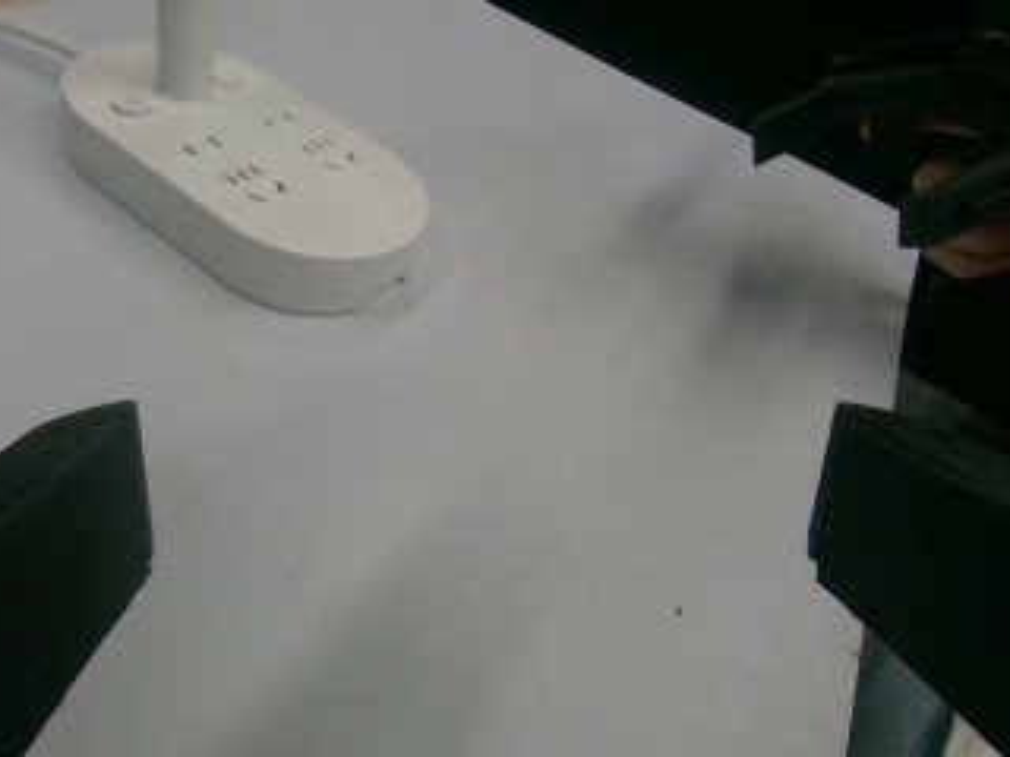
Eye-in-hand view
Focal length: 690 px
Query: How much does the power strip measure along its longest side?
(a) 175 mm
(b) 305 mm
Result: (a)
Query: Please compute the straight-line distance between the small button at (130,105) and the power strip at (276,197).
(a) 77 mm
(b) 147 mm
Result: (a)
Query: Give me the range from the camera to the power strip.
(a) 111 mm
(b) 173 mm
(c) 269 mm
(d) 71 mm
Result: (c)
